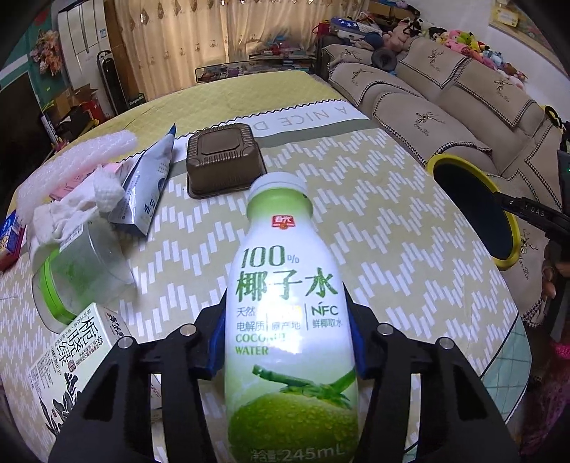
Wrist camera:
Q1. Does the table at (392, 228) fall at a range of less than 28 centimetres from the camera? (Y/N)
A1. Y

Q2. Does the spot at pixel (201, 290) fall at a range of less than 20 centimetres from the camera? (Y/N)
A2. Y

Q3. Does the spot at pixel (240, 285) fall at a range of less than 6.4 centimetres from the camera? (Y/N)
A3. N

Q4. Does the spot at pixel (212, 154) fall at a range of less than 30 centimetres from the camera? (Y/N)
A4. Y

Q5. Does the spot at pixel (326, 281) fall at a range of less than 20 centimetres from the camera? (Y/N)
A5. Y

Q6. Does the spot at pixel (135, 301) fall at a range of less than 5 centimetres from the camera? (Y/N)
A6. N

